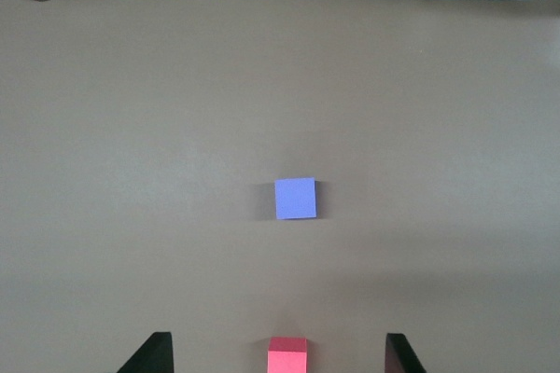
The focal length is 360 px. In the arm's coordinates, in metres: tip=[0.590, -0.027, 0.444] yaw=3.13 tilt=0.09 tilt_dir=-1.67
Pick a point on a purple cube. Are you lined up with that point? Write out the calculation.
Purple cube: at (295, 194)
Spot straight below the gripper: (294, 254)
Error right in the picture ~ 0.004 m
Error up in the picture ~ 0.097 m
Picture right, in the arm's axes = (cos(yaw), sin(yaw)) = (cos(3.13), sin(3.13)) = (-1.000, 0.012)
Picture up, in the arm's axes = (-sin(yaw), cos(yaw)) = (-0.012, -1.000)
Move = error right * picture right + error up * picture up = 0.004 * (-1.000, 0.012) + 0.097 * (-0.012, -1.000) = (-0.005, -0.097) m
Target = tip + move = (0.590, -0.027) + (-0.005, -0.097) = (0.585, -0.124) m
Length of the move = sqrt((-0.005)**2 + (-0.097)**2) = 0.097 m
Lined up (within 0.02 m)? 0.097 >= 0.02, so no
